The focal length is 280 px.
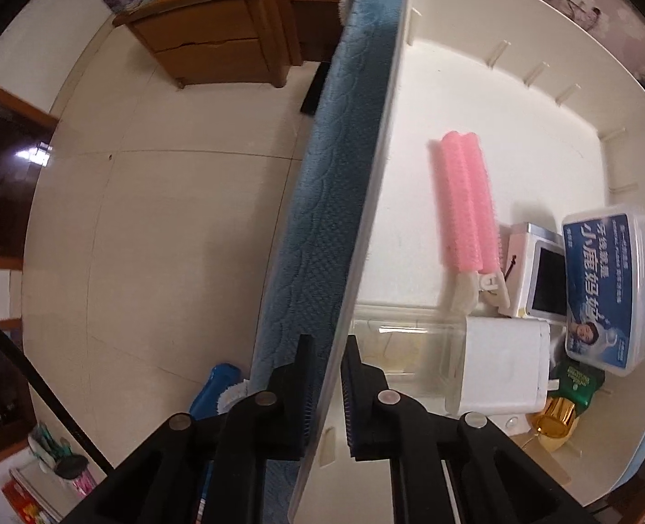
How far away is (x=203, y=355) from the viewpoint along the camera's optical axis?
2.841 ft

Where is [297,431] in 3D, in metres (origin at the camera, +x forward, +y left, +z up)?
(0.069, 0.007, -0.048)

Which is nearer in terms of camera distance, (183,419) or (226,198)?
(183,419)

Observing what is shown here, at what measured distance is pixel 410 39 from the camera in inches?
6.12

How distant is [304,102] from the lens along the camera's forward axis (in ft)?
2.936

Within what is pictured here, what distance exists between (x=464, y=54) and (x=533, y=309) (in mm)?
197

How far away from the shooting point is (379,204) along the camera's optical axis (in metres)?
0.155

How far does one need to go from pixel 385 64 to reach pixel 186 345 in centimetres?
98.4

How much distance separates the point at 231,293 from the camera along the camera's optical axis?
34.31 inches

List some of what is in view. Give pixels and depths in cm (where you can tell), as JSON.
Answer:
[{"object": "white block", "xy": [502, 366], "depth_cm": 11.3}, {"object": "green gold-capped bottle", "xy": [573, 386]}, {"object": "tiled floor", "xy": [142, 240], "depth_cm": 89.6}, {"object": "blue-labelled clear box", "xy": [607, 286]}, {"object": "wooden cabinet", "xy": [216, 44], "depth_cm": 65.8}, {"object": "white bin", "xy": [362, 240]}]

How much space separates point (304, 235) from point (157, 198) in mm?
985

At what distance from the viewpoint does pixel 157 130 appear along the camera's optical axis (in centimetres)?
92.3

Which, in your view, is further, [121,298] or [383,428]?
[121,298]

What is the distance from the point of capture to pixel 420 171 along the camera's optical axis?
15.5 centimetres

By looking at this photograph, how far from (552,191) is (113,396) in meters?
1.471

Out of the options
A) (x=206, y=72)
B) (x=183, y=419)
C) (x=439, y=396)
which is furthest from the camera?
(x=206, y=72)

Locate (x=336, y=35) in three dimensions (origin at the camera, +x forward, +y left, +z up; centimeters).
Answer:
(74.9, -4.5, 80.8)

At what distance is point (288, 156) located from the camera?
2.933 ft
